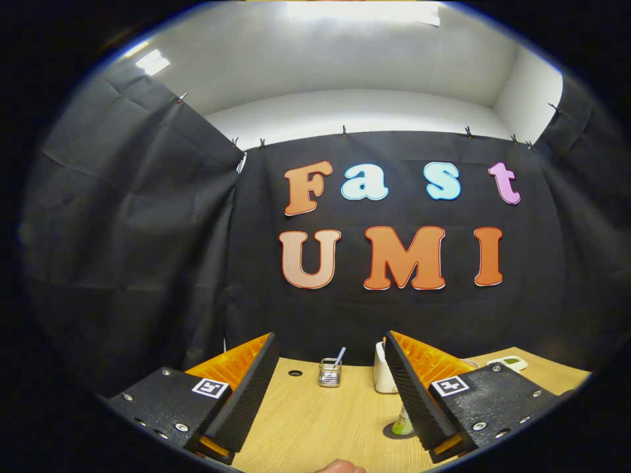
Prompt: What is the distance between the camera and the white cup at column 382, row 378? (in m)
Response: About 0.469 m

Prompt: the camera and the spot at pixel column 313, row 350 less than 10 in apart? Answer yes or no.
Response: No

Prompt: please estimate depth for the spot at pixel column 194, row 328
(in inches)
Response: About 30.0 in

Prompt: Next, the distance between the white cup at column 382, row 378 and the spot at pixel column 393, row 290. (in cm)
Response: About 40.7 cm

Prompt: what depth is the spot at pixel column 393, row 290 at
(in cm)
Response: About 78.5 cm

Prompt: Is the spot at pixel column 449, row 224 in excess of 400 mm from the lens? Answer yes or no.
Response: Yes

